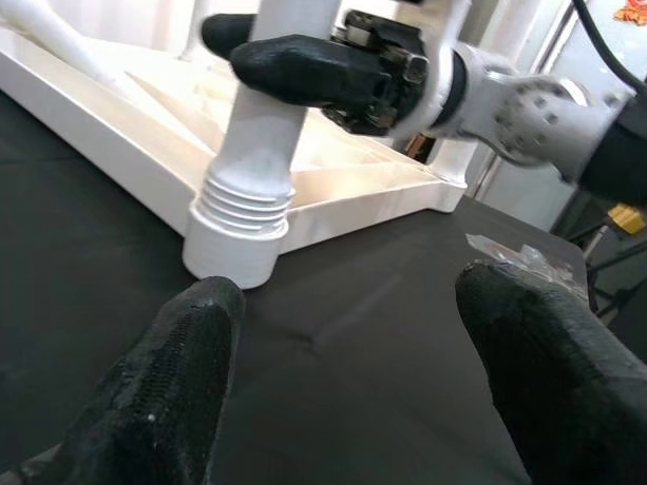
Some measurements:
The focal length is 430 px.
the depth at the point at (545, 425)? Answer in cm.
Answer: It's 6.5 centimetres away.
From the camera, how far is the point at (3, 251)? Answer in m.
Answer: Somewhere near 0.206 metres.
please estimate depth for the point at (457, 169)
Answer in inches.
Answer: Close to 20.2 inches.
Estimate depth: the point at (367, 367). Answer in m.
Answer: About 0.220 metres from the camera.
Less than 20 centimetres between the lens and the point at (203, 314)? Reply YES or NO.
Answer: YES
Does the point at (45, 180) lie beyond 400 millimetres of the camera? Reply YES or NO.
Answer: NO
